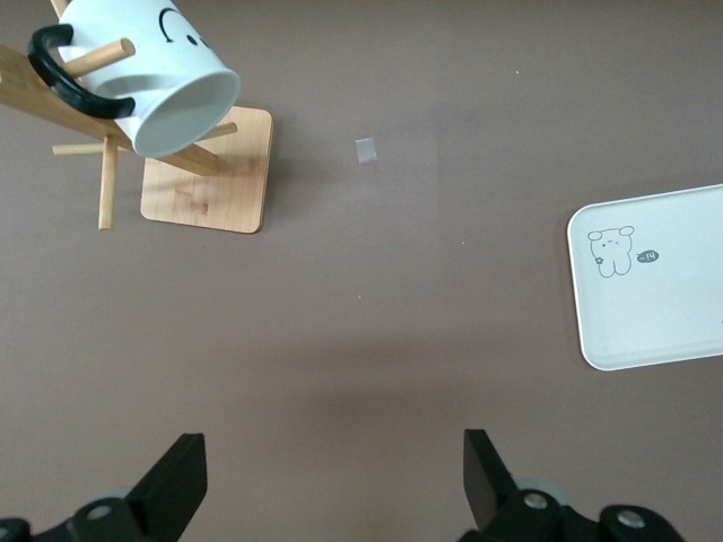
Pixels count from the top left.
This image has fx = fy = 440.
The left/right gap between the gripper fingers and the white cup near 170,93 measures 108 mm left.
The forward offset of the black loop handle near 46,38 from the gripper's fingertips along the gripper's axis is 94 mm.
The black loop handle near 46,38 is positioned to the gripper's left.
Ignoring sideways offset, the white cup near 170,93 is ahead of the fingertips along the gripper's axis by 113 mm.
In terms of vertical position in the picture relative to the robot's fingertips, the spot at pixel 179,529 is further down.
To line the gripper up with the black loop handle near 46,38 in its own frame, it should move 166 mm left and 186 mm up.
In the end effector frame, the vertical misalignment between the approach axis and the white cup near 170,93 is 164 mm up.
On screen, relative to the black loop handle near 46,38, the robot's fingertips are lower.
